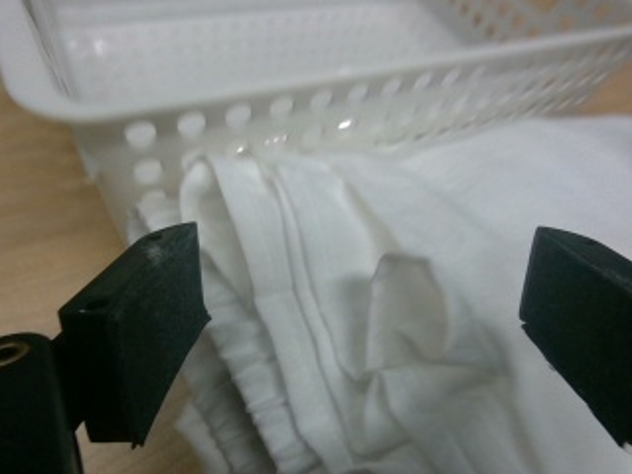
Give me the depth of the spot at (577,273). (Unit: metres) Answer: 0.080 m
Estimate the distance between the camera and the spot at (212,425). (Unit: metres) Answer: 0.127 m
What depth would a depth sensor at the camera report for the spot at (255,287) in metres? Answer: 0.107 m
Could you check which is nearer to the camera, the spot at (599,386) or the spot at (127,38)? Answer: the spot at (599,386)
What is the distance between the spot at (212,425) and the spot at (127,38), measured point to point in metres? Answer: 0.237 m
